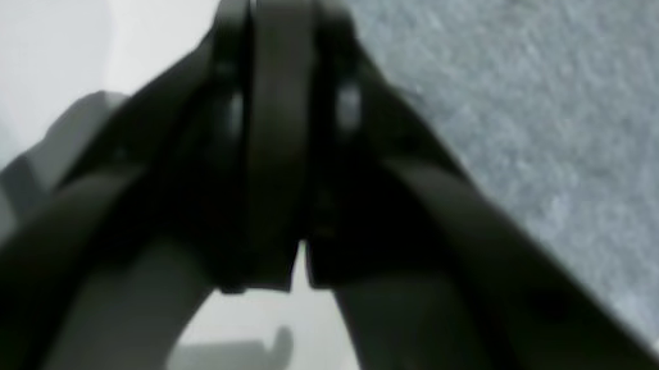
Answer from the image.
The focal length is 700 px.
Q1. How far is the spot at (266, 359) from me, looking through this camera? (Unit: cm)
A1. Around 24.5 cm

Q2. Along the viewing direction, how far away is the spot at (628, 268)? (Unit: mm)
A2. Around 296 mm

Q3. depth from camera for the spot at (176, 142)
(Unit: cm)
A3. Around 8.8 cm

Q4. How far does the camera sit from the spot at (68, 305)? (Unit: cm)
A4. Around 6.4 cm

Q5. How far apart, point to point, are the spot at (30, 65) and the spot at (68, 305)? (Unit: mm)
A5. Around 160 mm

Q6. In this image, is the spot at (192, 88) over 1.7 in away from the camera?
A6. Yes

